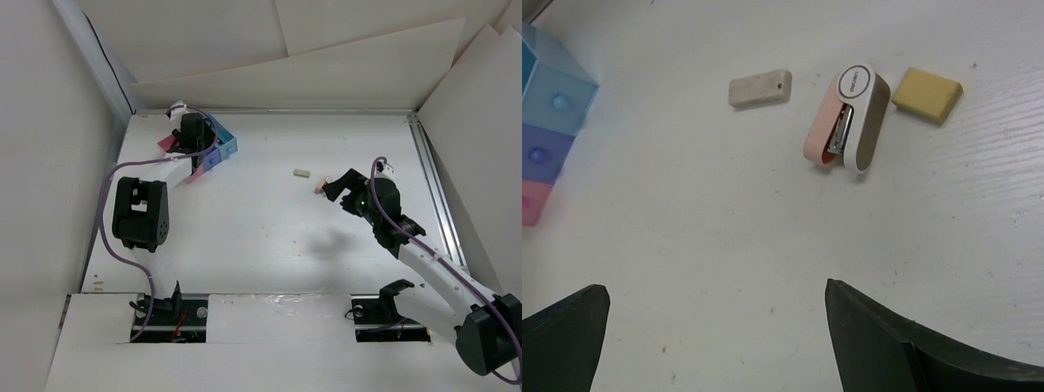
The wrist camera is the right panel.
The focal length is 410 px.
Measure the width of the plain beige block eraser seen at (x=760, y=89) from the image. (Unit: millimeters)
24 mm
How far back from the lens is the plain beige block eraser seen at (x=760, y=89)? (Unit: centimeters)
31.4 cm
